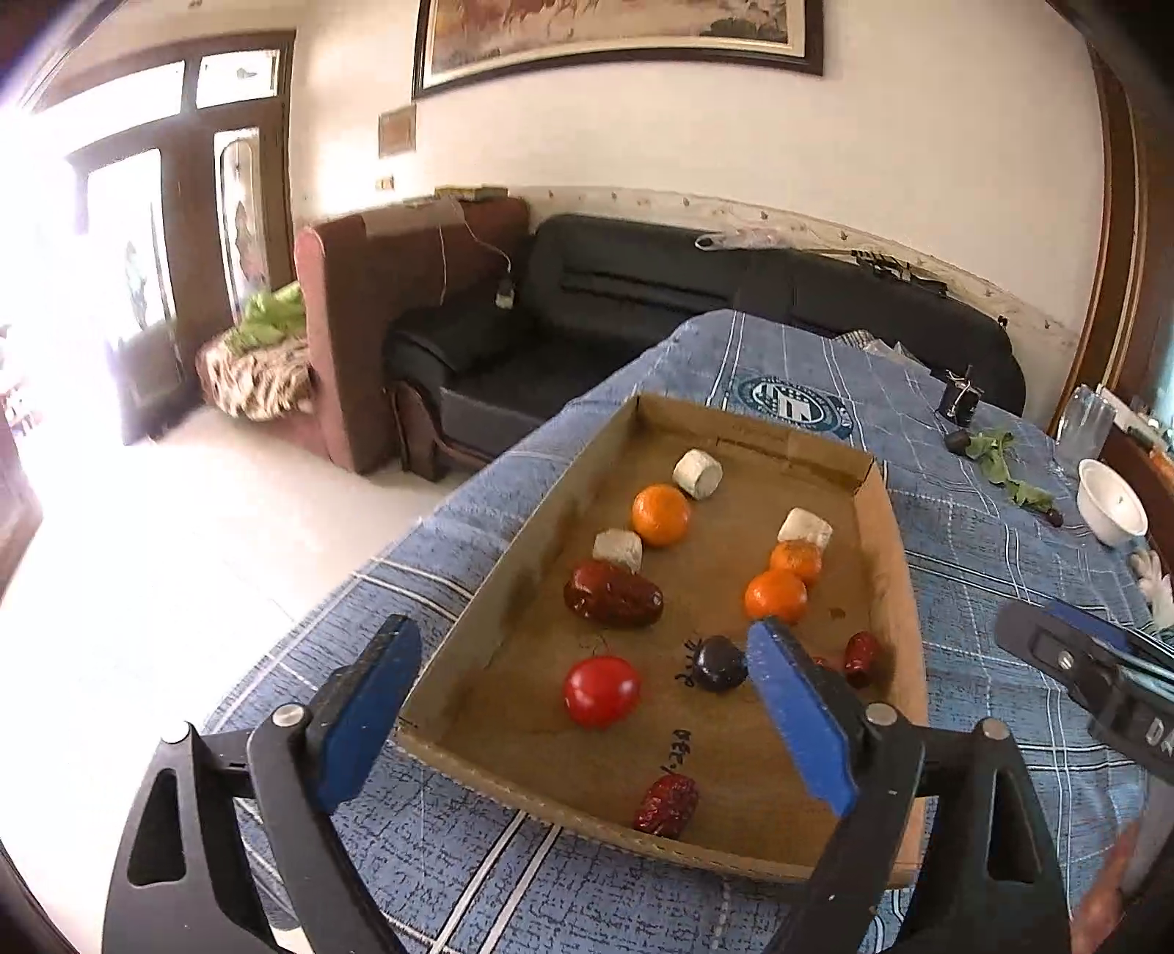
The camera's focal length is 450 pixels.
Query: How far should the jaws open to grab the dark red date near (601,591) in cm? Round it.
Result: 3 centimetres.
Query: Quick one: depth of the shallow cardboard tray near (486,717)?
[a] 2 centimetres
[b] 8 centimetres
[c] 4 centimetres
[d] 17 centimetres
Result: [d]
Query: Let me know the length of the dark red date near (601,591). Give it in cm. Round it.
Result: 5 centimetres.
Query: What's the z-distance of the red fruit near (601,690) from the camera?
[a] 11 centimetres
[b] 17 centimetres
Result: [b]
Query: Let me check the distance from the dark red date near (601,591) to the red fruit near (601,690).
[a] 2 centimetres
[b] 3 centimetres
[c] 5 centimetres
Result: [c]
Query: The dark red date near (601,591) is how far from the camera?
[a] 21 centimetres
[b] 10 centimetres
Result: [a]
